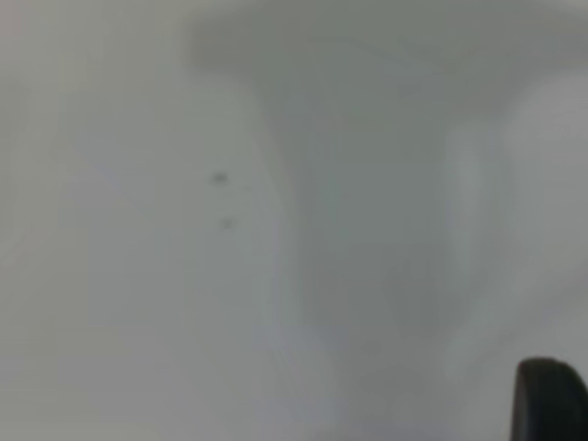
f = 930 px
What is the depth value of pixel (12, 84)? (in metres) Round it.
0.39 metres

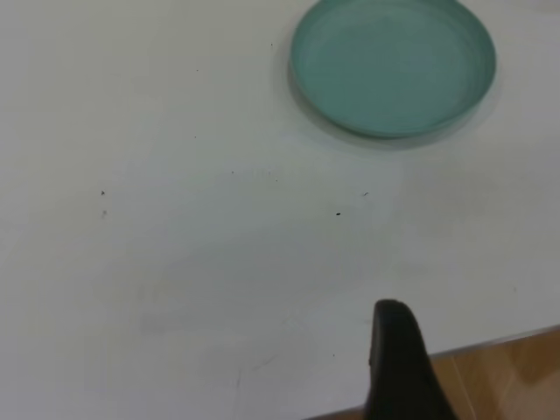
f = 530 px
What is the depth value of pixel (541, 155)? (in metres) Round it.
0.50 metres

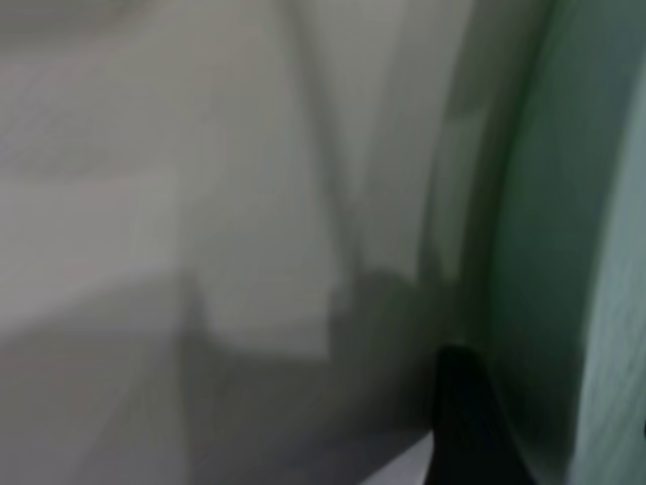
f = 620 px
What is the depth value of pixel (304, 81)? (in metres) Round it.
0.09 metres

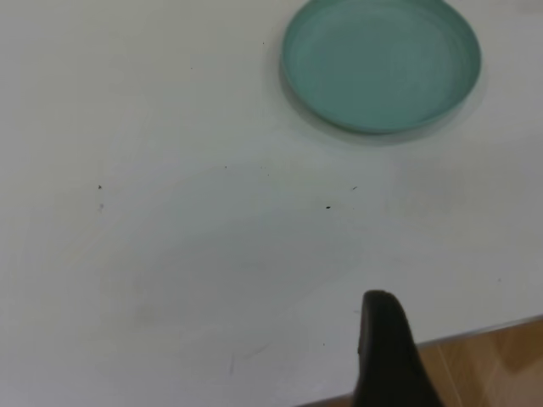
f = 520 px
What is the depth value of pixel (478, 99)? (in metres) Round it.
0.52 metres

